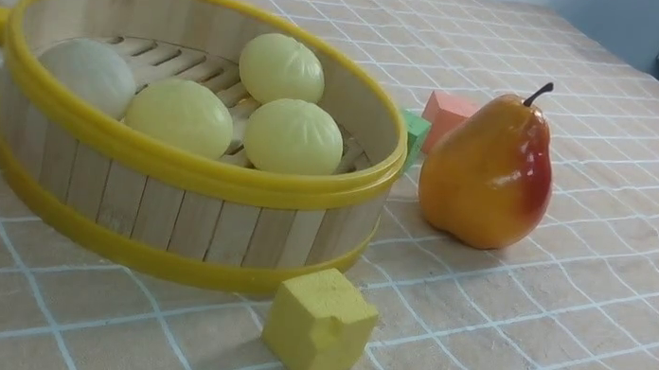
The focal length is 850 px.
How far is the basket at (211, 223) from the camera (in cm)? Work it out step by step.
Physical size: about 19.6 cm
Edge pixels: (8, 68), (382, 208)
Apparent size = sqrt((382 - 8)^2 + (208 - 68)^2) = 399 px
Depth = focal length * physical size / apparent size = 850 * 19.6 / 399 = 41.8 cm
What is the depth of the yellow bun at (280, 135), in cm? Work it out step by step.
Physical size: about 5.3 cm
Edge pixels: (245, 133), (342, 140)
Apparent size = sqrt((342 - 245)^2 + (140 - 133)^2) = 97 px
Depth = focal length * physical size / apparent size = 850 * 5.3 / 97 = 46.4 cm
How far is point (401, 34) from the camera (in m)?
0.843
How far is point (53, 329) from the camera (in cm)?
35.9
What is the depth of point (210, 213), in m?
0.395
